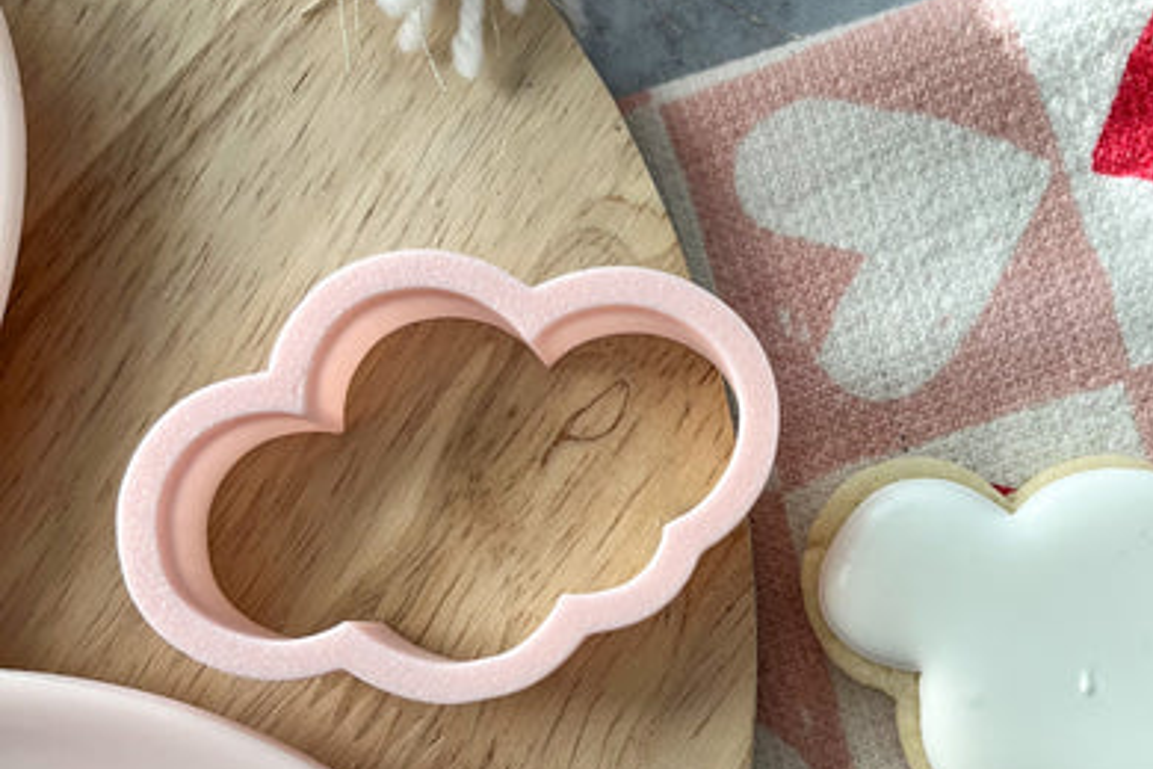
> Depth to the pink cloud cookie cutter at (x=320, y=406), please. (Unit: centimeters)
That's 35.4 cm.
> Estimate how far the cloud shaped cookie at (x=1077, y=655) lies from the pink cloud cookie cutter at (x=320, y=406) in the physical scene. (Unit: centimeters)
Looks like 11.2 cm.
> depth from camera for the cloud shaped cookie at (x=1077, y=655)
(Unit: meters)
The depth is 0.369 m.
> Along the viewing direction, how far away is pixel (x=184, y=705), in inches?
That's 13.9 in.
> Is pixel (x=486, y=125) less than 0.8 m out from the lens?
Yes
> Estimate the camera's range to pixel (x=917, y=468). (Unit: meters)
Looks like 0.376 m.
